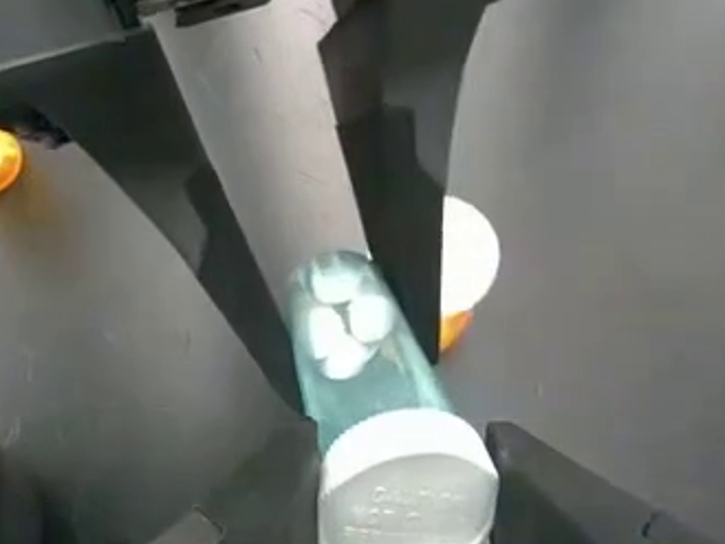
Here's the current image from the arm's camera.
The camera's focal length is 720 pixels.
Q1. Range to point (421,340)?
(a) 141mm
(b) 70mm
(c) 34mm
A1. (a) 141mm

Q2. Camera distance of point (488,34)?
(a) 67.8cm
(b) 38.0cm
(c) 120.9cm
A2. (b) 38.0cm

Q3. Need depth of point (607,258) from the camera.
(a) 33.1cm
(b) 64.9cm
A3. (a) 33.1cm

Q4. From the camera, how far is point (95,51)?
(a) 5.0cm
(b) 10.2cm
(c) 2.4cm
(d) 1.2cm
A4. (b) 10.2cm

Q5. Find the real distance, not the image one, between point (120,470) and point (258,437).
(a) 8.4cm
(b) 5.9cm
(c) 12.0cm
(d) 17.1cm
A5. (b) 5.9cm

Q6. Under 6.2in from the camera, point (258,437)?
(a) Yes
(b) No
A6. (b) No

